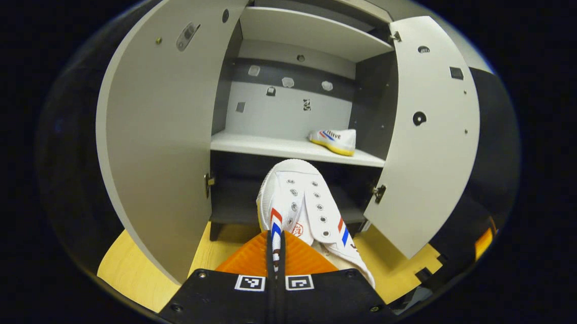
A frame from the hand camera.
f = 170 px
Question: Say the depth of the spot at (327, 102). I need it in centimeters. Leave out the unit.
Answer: 56.5

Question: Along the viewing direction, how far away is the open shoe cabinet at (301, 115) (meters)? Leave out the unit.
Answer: 0.570

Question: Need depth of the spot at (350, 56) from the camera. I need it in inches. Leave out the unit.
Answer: 20.1

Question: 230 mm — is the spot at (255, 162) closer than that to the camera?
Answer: Nope

